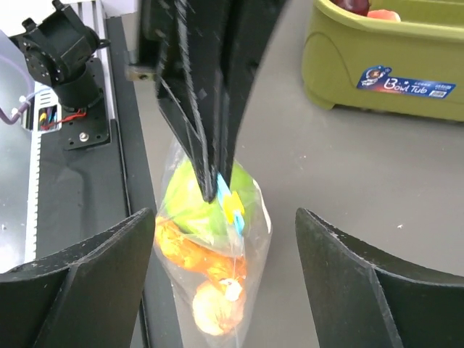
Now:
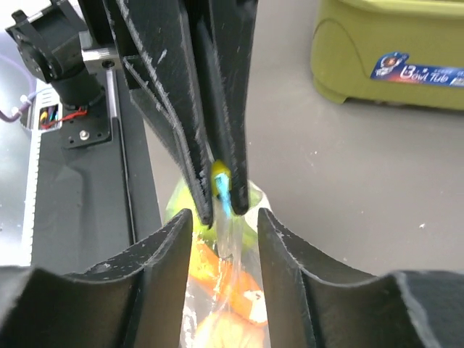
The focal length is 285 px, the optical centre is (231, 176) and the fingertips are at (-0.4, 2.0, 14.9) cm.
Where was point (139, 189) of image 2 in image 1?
[137, 189]
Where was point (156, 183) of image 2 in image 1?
[154, 183]
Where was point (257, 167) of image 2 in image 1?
[249, 169]
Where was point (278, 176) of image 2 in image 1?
[268, 178]
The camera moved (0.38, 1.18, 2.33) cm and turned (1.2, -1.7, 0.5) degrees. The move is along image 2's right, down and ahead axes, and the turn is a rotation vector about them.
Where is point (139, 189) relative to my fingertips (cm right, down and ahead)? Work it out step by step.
Same point in image 1: (137, 189)
Lens distortion: small
Without the rotation = (137, 189) rotated by (-1.2, 1.7, -0.5) degrees = (146, 196)
Disparity in x = 146 - 139 = 7 px, too small to triangulate
Depth ~ 38.3 cm
Right of the camera = (x - centre x) * depth / focal length = (139 - 231) * 38.3 / 285 = -12.4 cm
Down from the camera = (y - centre y) * depth / focal length = (189 - 176) * 38.3 / 285 = 1.7 cm
Offset = (right, down, depth) - fingertips = (-12.4, 1.7, 38.3) - (-0.4, 2.0, 14.9) = (-12.0, -0.3, 23.4) cm
Between the fingers? no
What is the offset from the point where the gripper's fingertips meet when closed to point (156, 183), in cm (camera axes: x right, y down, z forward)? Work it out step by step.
Same point in image 1: (154, 183)
Lens distortion: small
Without the rotation = (154, 183) rotated by (-1.2, 1.7, -0.5) degrees = (163, 190)
Disparity in x = 163 - 156 = 7 px, too small to triangulate
Depth ~ 38.4 cm
Right of the camera = (x - centre x) * depth / focal length = (156 - 231) * 38.4 / 285 = -10.1 cm
Down from the camera = (y - centre y) * depth / focal length = (183 - 176) * 38.4 / 285 = 0.9 cm
Offset = (right, down, depth) - fingertips = (-10.1, 0.9, 38.4) - (-0.4, 2.0, 14.9) = (-9.7, -1.1, 23.5) cm
Between the fingers? no
